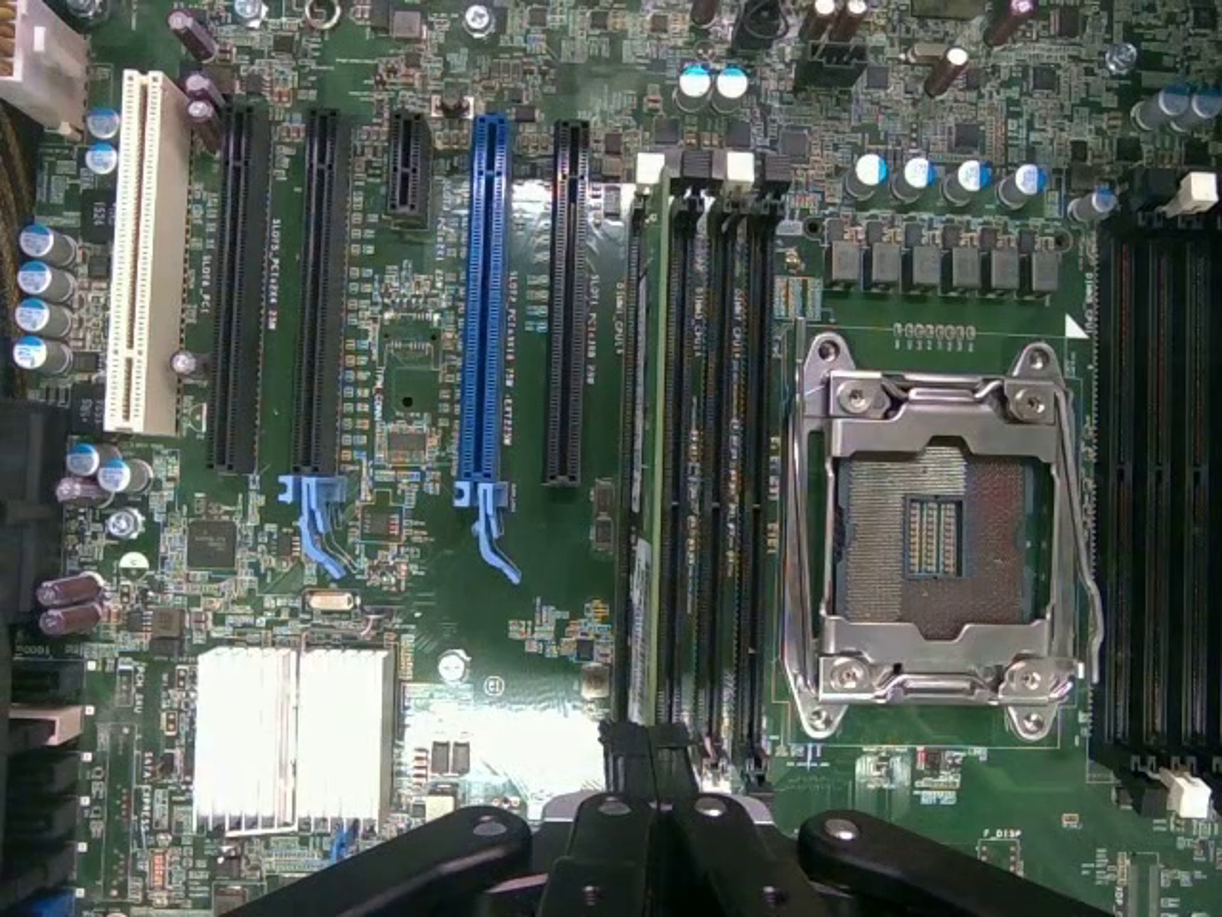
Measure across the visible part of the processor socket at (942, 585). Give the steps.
Real span ≈ 8.2 cm
Edge pixels: (941, 701), (944, 374)
Apparent span = sqrt((944 - 941)^2 + (701 - 374)^2) = 327 px
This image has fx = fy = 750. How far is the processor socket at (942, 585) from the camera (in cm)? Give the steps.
Depth = focal length * real span / apparent span = 750 * 8.2 / 327 = 18.8 cm
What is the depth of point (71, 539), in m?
0.185
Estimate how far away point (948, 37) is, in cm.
19.7
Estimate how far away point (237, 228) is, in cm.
18.5
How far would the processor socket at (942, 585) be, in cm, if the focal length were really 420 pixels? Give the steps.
Depth = focal length * real span / apparent span = 420 * 8.2 / 327 = 10.5 cm
